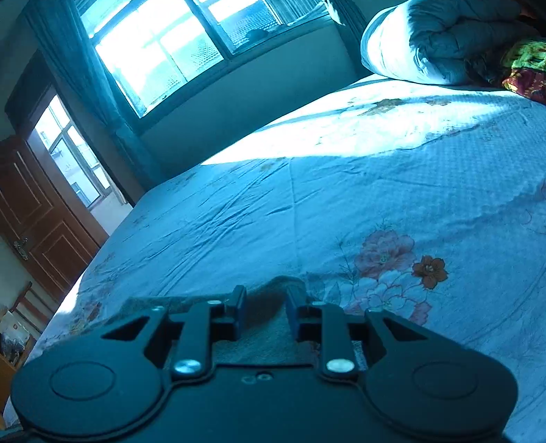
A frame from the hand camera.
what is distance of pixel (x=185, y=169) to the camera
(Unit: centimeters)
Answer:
About 175.9 cm.
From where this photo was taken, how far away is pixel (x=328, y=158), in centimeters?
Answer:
About 45.7 cm.
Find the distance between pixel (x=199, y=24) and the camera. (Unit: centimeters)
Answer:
About 140.1 cm.
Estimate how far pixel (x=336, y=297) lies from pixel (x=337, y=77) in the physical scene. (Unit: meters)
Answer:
About 1.654 m.
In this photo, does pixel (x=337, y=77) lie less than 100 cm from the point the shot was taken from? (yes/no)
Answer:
No.
